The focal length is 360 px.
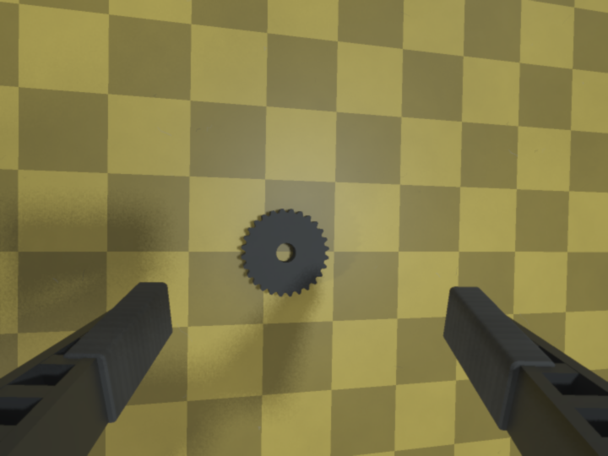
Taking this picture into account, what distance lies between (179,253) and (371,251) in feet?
0.419

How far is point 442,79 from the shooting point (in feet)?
0.847

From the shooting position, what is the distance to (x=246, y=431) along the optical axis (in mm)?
236

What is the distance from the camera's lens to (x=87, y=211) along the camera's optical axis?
0.705 ft

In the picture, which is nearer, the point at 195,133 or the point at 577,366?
the point at 577,366

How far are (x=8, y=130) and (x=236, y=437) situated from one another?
0.759 ft

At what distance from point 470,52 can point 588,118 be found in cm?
11.2

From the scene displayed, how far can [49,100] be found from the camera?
0.210 metres

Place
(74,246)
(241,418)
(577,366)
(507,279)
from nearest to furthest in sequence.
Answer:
(577,366) < (74,246) < (241,418) < (507,279)

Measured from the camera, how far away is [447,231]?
0.261 meters

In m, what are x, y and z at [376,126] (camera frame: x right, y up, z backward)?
(0.050, 0.070, -0.249)

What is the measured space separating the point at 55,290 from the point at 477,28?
0.332 meters

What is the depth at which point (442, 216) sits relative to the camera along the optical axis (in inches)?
10.24

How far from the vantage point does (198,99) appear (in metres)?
0.226

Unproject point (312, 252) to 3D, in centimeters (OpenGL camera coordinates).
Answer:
(0.6, -1.6, -23.0)

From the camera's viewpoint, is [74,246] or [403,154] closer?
[74,246]

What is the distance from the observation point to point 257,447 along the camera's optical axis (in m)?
0.237
